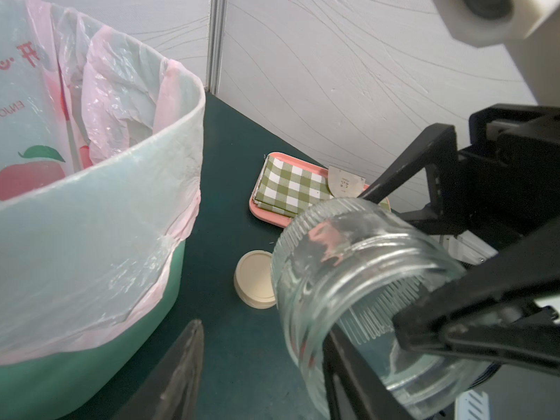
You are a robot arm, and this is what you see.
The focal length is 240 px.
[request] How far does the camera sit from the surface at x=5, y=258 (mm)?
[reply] 71 millimeters
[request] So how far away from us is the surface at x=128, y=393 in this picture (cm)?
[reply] 23.5 centimeters
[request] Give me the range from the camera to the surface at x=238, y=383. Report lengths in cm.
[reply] 27.2 centimeters
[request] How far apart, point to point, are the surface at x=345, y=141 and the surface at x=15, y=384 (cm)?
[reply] 65.4 centimeters
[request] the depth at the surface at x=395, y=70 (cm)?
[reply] 50.7 centimeters
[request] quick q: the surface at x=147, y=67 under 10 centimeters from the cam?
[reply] no
